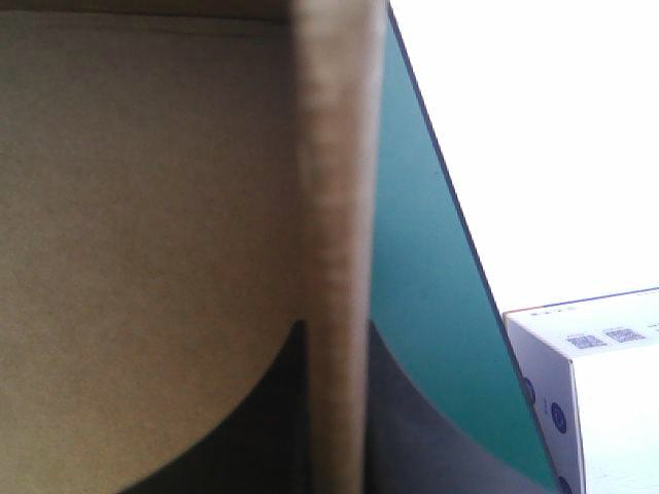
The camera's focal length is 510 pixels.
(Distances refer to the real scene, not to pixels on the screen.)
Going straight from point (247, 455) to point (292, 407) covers 15mm.
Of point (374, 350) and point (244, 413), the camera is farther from point (374, 350).
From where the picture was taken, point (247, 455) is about 67mm away.
